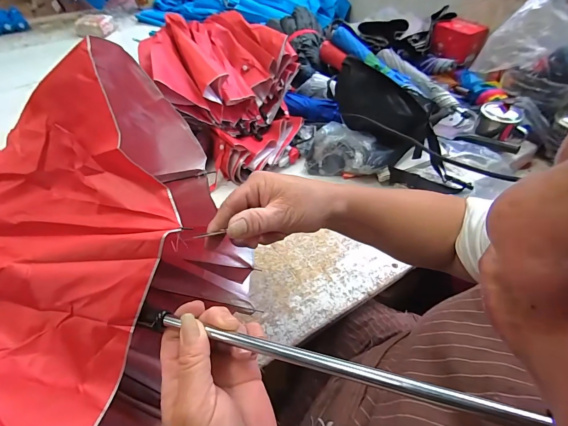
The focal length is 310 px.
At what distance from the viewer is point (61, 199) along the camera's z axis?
0.911 feet

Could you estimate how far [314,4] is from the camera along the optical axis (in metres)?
1.267

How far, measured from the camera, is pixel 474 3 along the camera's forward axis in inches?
36.87

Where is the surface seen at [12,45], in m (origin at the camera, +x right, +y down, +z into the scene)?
(-1.172, -0.724, 1.355)

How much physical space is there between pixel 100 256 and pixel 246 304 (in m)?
0.185

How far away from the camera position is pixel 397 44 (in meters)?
0.961

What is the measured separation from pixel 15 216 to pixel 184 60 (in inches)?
20.93

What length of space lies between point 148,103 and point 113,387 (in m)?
0.241

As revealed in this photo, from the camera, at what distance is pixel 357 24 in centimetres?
101.2

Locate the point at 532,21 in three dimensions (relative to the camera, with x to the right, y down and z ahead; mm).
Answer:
(588, -454, 744)

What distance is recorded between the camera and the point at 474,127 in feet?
2.465

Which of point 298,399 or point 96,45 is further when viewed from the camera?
point 298,399

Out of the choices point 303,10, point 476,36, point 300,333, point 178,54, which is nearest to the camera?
point 300,333

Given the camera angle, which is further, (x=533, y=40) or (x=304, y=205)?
(x=533, y=40)

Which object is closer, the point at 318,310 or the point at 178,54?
the point at 318,310

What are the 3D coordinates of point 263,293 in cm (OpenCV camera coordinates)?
(-3.4, 13.7, 53.6)

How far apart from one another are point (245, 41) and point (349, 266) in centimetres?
58.6

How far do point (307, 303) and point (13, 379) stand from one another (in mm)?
377

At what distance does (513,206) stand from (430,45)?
1.113 metres

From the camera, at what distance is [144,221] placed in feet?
0.825

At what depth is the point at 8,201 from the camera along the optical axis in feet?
0.931

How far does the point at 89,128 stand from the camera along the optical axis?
0.838 ft

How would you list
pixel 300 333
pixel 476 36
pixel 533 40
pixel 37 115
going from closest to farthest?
pixel 37 115 → pixel 300 333 → pixel 533 40 → pixel 476 36
